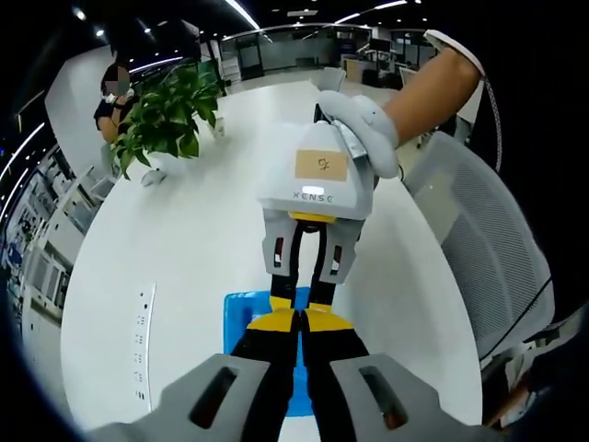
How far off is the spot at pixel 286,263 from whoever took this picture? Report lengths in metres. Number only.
0.167
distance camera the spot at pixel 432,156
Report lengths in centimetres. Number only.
33.5
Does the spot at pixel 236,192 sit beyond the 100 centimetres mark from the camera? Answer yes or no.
no
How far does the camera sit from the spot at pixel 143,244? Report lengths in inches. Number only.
14.9
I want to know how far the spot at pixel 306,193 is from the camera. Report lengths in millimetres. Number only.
92
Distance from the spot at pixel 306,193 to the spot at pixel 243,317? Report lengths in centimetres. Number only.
24.4
